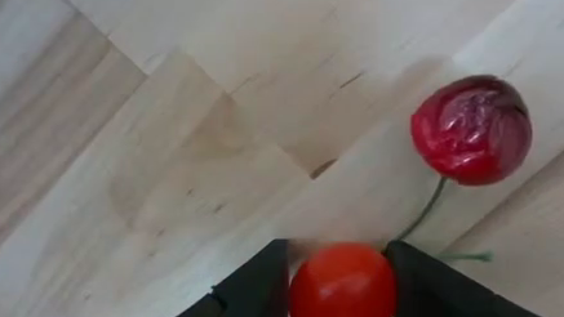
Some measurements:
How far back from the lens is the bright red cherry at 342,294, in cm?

8.9 centimeters

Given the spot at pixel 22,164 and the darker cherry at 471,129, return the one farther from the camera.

the spot at pixel 22,164

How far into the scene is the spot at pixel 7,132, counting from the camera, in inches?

3.9 inches

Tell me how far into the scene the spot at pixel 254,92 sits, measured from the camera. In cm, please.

9.4 centimeters

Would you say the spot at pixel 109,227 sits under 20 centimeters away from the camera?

yes

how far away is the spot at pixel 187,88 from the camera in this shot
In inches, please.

3.7 inches

